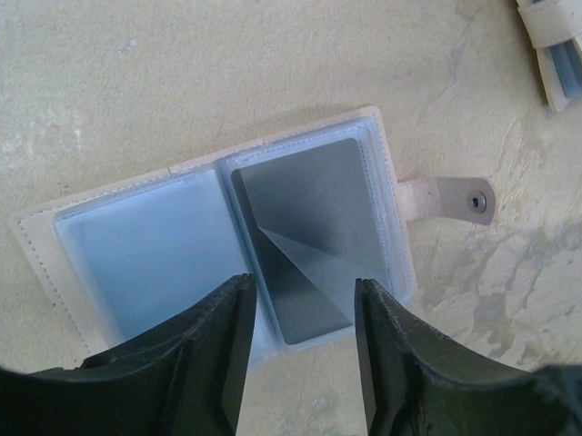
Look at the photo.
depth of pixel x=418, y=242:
21.1cm
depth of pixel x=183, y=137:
17.1cm
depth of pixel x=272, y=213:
16.6cm
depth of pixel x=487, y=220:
16.5cm
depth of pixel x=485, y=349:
24.0cm
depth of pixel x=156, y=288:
15.9cm
